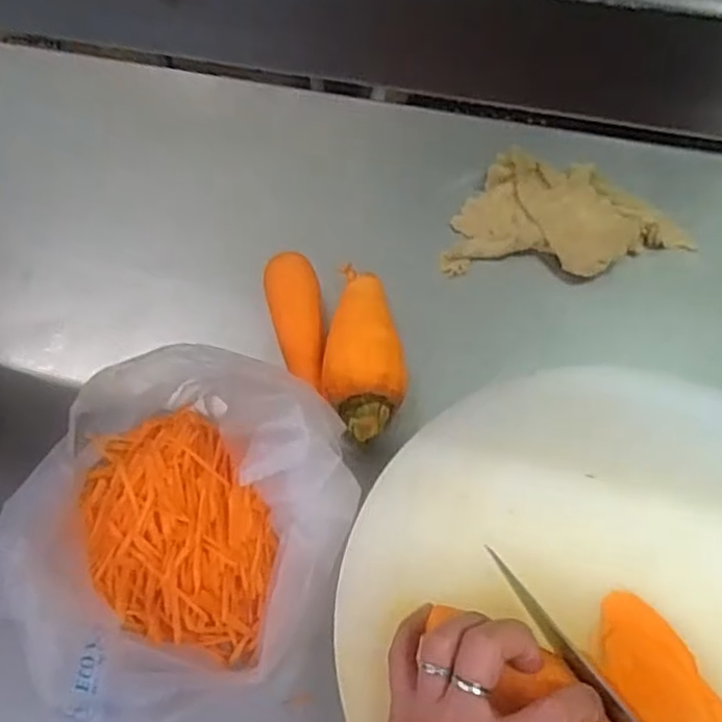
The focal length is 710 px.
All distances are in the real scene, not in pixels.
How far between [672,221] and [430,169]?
0.973 ft

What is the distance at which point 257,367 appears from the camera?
1.733ft

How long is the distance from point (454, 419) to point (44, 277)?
1.430 ft

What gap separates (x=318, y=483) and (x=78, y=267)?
0.38m

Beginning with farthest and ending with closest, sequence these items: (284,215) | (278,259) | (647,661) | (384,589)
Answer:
(284,215)
(278,259)
(384,589)
(647,661)

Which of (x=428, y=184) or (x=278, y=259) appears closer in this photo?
(x=278, y=259)

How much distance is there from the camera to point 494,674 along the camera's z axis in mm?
353

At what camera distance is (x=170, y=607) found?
499 millimetres

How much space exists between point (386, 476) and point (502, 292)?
0.28 m

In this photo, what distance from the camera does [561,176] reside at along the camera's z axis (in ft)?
2.32

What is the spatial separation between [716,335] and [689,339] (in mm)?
22

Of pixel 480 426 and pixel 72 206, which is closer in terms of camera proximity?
pixel 480 426

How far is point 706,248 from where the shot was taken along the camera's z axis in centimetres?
69.0

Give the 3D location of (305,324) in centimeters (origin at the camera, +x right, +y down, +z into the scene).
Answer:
(-4.9, -3.1, 63.1)

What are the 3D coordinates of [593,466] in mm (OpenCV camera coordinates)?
(157, 72, 478)

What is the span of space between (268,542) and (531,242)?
1.239 feet

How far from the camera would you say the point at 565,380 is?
50.1 cm

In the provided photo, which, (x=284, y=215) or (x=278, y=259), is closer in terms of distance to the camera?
(x=278, y=259)

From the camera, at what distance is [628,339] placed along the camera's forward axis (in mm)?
663

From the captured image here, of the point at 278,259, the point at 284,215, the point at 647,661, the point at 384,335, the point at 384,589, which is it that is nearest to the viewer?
the point at 647,661

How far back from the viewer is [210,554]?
506mm

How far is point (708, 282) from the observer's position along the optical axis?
2.202ft

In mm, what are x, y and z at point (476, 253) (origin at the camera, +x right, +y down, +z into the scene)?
(111, -102, 694)
